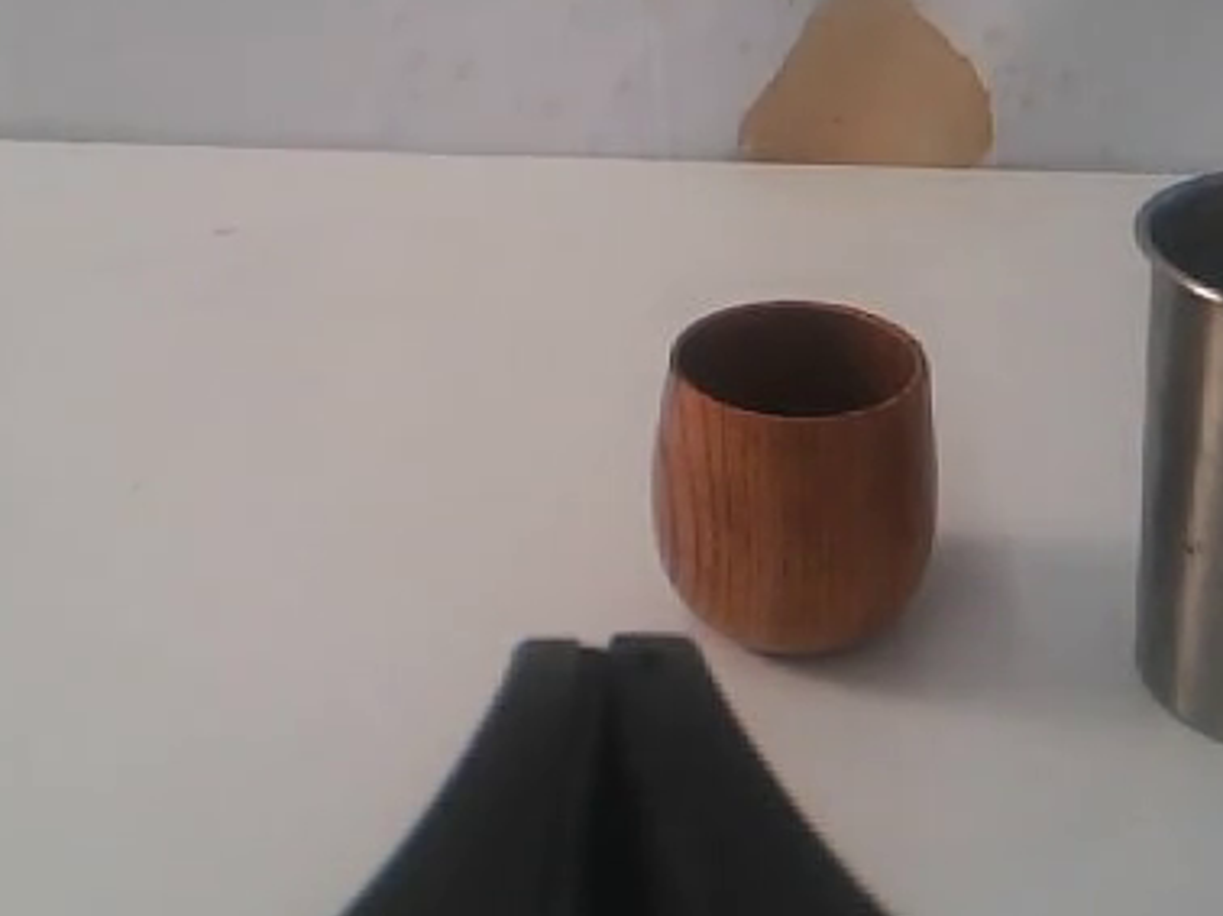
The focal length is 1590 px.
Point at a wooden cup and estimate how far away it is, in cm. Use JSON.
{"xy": [794, 451], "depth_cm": 39.3}
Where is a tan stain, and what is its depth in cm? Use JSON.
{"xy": [875, 89], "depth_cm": 68.5}
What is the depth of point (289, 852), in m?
0.365
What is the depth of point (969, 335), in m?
0.577
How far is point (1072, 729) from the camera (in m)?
0.398
